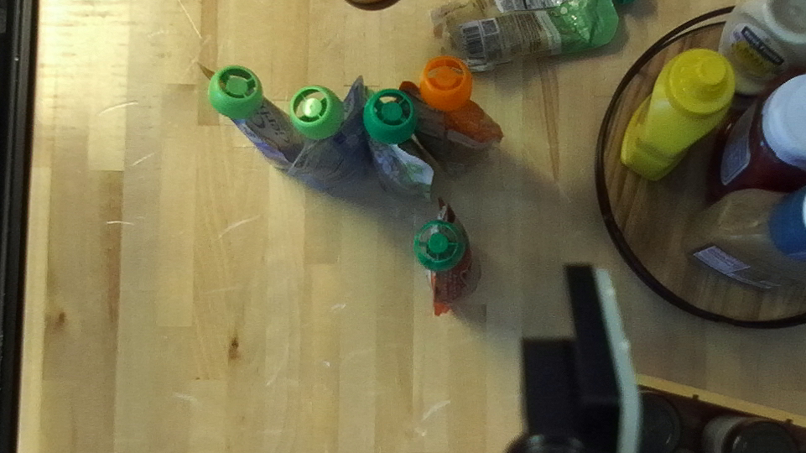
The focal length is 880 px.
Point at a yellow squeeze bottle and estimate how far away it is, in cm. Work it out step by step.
Location: (679, 113)
Edges: (650, 96), (707, 132)
Apparent size = √((707 − 650)² + (132 − 96)²) = 67 px
Physical size ≈ 4.3 cm
Distance = focal length × physical size ÷ apparent size = 880 × 4.3 ÷ 67 = 56.5 cm
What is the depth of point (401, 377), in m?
0.675
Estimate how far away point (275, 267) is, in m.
0.681
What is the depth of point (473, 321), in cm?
67.9
